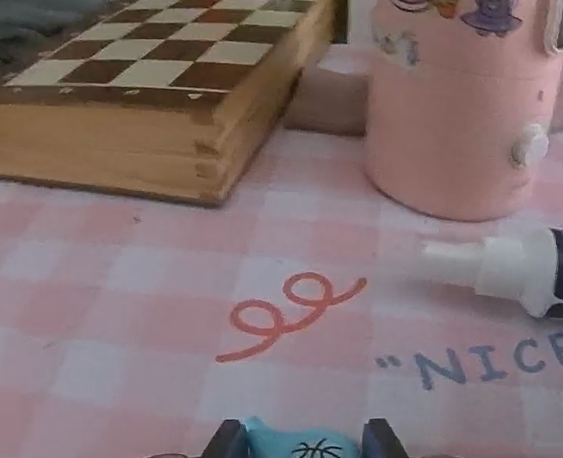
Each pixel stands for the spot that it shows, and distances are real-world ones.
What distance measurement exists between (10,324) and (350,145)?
0.611ft

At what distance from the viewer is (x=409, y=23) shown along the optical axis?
21.1 centimetres

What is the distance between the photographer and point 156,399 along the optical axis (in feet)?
0.585

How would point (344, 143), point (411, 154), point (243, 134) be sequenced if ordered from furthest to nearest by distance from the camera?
point (344, 143)
point (243, 134)
point (411, 154)

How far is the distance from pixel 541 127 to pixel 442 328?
99 mm

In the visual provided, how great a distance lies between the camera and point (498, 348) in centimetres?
19.1

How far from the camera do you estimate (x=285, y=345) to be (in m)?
0.195

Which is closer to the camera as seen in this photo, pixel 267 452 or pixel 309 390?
pixel 267 452

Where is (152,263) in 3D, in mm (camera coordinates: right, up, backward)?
(-52, -13, -230)

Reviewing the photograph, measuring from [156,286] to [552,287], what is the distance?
0.145 metres

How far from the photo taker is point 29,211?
0.858 ft

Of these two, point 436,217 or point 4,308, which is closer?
point 4,308

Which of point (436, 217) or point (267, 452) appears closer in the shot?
point (267, 452)

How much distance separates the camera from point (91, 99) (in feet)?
0.793

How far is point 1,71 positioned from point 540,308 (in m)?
0.286

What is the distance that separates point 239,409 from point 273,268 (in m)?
0.066

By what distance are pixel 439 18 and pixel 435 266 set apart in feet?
0.303

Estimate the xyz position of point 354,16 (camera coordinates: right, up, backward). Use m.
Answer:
(0.052, 0.157, -0.407)

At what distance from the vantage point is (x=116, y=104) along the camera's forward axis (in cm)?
23.8

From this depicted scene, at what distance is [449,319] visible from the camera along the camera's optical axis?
20.3 centimetres

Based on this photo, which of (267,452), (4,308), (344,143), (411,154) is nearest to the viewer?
(267,452)

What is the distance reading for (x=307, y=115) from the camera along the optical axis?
313mm

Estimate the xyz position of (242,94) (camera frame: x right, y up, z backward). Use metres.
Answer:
(-0.018, 0.060, -0.254)
